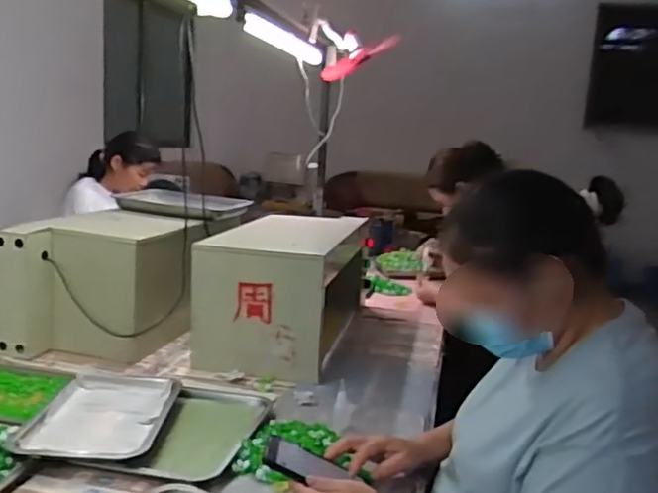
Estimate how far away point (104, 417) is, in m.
1.080
